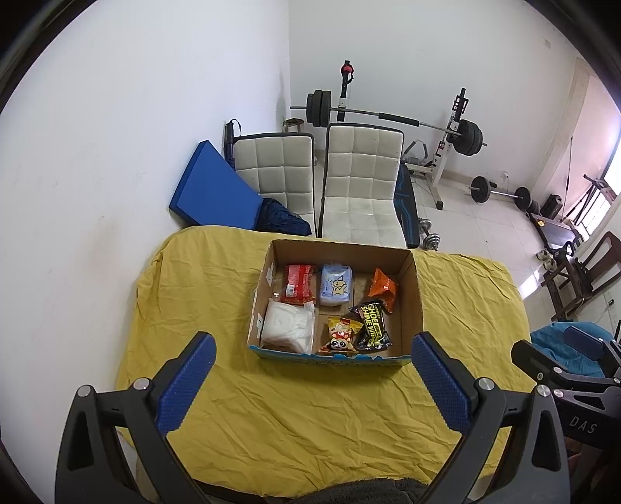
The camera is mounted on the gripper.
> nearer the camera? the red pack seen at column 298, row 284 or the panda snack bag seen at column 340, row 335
the panda snack bag
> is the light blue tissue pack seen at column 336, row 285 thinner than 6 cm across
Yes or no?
no
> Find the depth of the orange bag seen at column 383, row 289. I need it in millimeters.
approximately 534 mm
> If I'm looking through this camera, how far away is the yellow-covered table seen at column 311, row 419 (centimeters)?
approximately 41.9 cm
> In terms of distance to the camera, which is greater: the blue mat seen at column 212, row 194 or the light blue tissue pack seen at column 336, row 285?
the blue mat
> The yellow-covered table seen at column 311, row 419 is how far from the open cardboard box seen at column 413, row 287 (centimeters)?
approximately 36.4 cm
